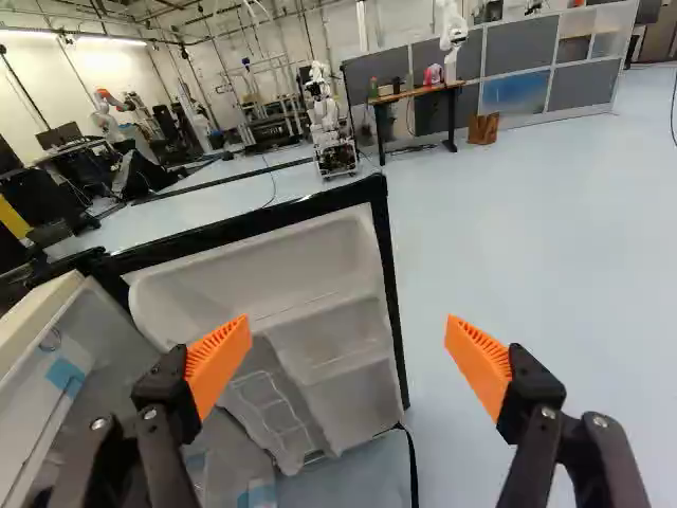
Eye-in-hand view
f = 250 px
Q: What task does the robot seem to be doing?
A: Opening or closing a small fridge
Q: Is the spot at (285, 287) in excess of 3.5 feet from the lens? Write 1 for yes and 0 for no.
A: 0
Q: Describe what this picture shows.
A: A gripper with two orange fingers is in front of an open mini fridge with a black-edged door, in a large lab with a pale floor, robot arms, a desk and grey partition panels.
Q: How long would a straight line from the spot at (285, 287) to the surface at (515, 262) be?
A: Measured point to point, the spot at (285, 287) and the surface at (515, 262) are 4.5 feet apart.
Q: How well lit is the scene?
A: Brightly lit, with overhead lights
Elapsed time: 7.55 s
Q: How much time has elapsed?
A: The elapsed time is 7.55 seconds.
